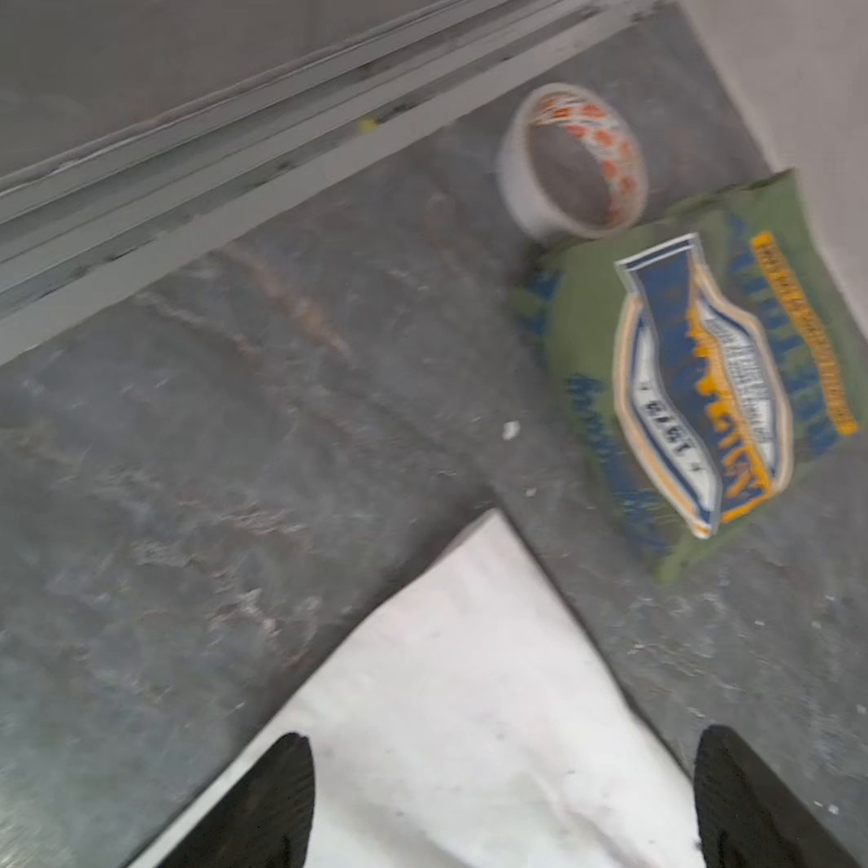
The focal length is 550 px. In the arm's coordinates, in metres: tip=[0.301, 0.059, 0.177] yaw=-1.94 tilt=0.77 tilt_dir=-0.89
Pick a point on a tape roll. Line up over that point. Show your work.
Tape roll: pixel (560, 106)
Going straight down, the gripper lands at: (333, 652)
Gap right in the picture ≈ 0.115 m
Gap up in the picture ≈ 0.290 m
Picture right, in the arm's axes = (cos(yaw), sin(yaw)) = (cos(-1.94), sin(-1.94)) = (-0.361, -0.933)
Picture up, in the arm's axes = (-sin(yaw), cos(yaw)) = (0.933, -0.361)
Move = gap right * picture right + gap up * picture up = 0.115 * (-0.361, -0.933) + 0.290 * (0.933, -0.361) = (0.229, -0.212) m
New position = tip + move = (0.301, 0.059) + (0.229, -0.212) = (0.530, -0.153) m
Distance to move = sqrt(0.229^2 + (-0.212)^2) = 0.312 m
Lined up already (within 0.02 m)? 0.312 >= 0.02, so no
